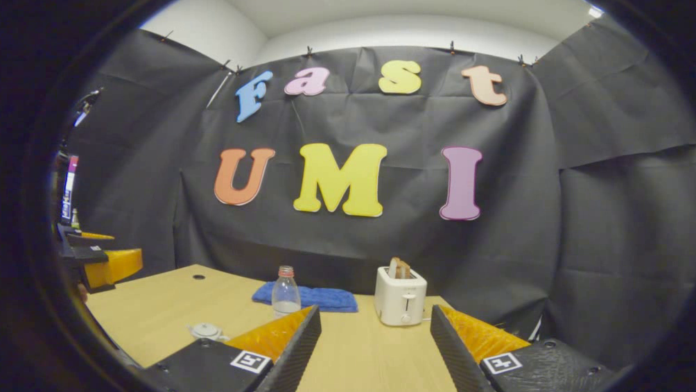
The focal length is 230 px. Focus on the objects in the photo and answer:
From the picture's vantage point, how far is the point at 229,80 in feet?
4.152

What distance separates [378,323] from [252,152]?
99.8cm

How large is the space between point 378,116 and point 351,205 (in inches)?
17.50

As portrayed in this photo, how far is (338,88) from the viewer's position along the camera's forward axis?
0.989 m

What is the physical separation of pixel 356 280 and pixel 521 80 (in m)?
1.306

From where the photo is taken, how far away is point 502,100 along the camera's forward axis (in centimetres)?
72.8

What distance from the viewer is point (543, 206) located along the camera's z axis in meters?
0.572

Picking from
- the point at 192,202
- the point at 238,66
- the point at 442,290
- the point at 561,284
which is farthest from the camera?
the point at 238,66

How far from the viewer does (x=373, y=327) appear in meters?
0.536

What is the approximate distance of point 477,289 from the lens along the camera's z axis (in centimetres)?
65.7

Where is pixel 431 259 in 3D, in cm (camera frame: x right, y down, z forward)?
(30.4, 26.3, 74.9)

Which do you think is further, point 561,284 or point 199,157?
point 199,157

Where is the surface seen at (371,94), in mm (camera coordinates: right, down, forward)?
(94, -534, 935)

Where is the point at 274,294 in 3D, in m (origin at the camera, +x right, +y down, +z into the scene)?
(-0.154, 0.218, 0.392)

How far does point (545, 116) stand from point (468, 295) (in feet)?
3.020

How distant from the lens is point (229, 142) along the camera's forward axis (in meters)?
1.097

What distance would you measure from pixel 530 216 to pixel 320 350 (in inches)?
32.38

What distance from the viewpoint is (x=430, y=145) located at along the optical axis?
2.633ft

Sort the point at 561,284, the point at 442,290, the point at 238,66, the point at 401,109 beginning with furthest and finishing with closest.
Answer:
the point at 238,66 > the point at 401,109 > the point at 442,290 > the point at 561,284

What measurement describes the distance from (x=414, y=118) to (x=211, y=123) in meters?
1.232

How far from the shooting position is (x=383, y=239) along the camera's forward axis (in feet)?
2.585

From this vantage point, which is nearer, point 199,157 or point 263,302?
point 263,302

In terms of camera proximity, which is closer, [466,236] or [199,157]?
[466,236]
